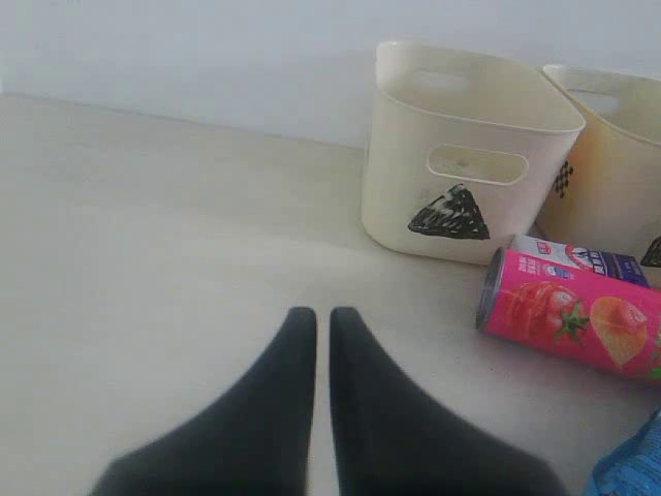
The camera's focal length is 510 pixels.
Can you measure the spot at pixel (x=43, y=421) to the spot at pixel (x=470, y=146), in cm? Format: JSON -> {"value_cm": 33.7}
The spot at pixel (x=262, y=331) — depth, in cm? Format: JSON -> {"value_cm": 36.6}
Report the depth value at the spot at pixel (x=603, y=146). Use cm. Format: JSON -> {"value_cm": 43.5}
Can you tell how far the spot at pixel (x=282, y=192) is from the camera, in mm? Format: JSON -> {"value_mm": 544}
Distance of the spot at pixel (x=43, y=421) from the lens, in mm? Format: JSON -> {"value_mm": 286}
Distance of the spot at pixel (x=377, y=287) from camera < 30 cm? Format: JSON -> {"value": false}
